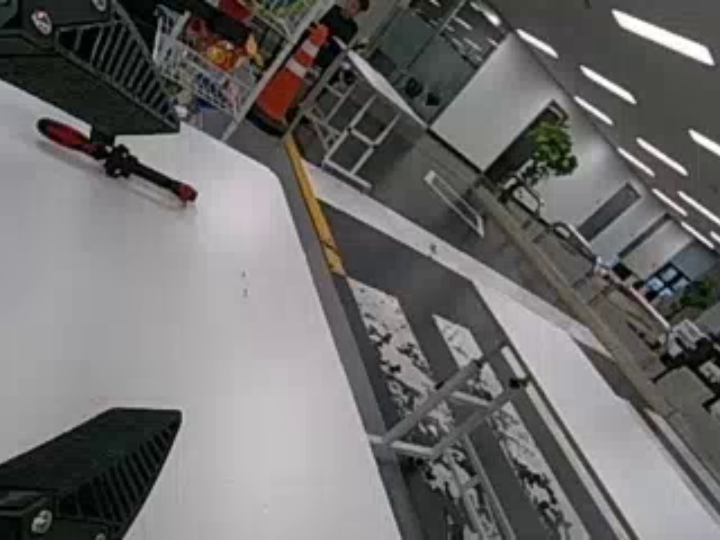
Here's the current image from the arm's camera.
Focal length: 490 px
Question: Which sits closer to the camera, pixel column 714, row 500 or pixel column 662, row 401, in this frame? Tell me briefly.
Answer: The closer one is pixel column 714, row 500.

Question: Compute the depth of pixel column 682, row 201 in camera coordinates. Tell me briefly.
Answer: It's about 7.20 m away.

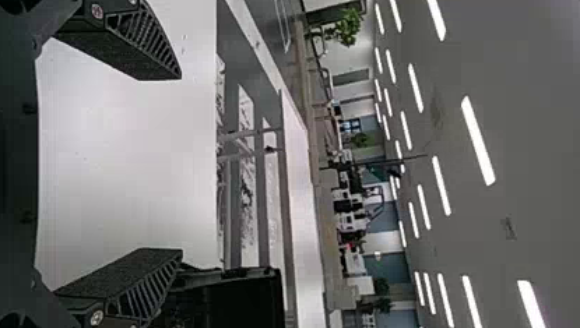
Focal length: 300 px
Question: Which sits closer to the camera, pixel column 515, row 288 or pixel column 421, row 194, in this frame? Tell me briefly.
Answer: The closer one is pixel column 515, row 288.

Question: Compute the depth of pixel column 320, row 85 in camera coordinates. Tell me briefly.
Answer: It's about 7.81 m away.

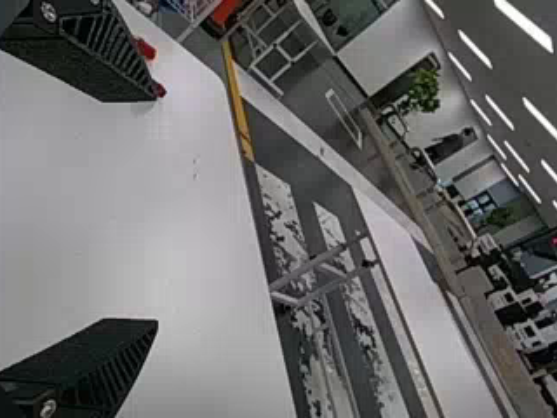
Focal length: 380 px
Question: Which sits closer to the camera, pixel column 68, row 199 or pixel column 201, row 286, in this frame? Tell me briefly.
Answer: The closer one is pixel column 68, row 199.

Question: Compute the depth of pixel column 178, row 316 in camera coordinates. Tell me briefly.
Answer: It's about 0.47 m away.

